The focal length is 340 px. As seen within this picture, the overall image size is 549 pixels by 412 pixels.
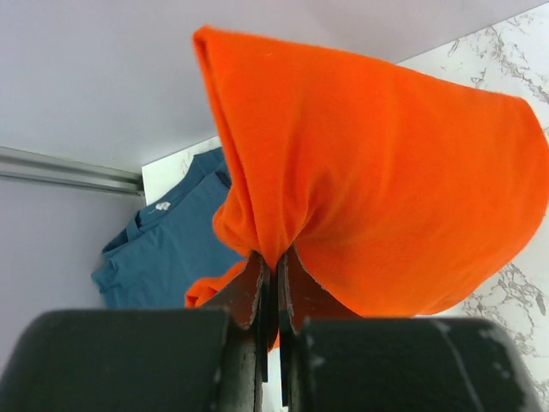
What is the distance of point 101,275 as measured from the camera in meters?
0.463

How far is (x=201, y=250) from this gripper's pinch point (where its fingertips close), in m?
0.300

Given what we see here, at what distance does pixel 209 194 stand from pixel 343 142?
31.8 cm

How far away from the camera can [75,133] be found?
0.380 meters

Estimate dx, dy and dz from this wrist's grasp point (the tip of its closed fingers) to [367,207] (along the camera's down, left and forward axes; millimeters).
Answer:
(-18, -42, 5)

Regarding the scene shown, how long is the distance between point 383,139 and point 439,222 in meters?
0.062

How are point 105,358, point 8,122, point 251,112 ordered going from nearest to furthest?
1. point 105,358
2. point 251,112
3. point 8,122

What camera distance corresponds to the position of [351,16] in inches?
11.00

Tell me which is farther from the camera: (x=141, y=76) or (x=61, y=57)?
(x=141, y=76)

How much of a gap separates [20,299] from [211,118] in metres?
0.302

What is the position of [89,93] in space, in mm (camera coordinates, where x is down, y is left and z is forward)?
(-105, 176, 309)

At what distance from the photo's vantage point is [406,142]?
161 millimetres

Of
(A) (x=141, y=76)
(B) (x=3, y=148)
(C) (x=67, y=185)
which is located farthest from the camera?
(C) (x=67, y=185)

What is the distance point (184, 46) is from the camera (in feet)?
0.901

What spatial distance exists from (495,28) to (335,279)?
331mm

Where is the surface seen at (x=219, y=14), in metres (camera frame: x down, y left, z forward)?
(-0.142, 0.045, 0.246)

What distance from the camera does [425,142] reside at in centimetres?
16.8

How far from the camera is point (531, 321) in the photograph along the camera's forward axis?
0.302 metres

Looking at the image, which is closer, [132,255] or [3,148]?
[3,148]

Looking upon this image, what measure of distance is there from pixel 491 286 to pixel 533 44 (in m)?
0.233

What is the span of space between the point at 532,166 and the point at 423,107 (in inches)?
3.83

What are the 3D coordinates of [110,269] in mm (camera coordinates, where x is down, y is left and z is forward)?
(88, 236, 466)

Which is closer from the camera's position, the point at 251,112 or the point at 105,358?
the point at 105,358

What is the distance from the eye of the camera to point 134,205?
1.823 feet

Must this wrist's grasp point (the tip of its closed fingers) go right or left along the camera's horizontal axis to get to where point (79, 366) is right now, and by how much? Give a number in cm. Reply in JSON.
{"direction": "left", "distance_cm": 1.7}

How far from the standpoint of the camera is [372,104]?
14.4 cm

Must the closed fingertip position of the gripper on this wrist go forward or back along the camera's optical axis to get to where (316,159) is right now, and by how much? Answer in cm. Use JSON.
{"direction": "back", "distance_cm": 1.9}
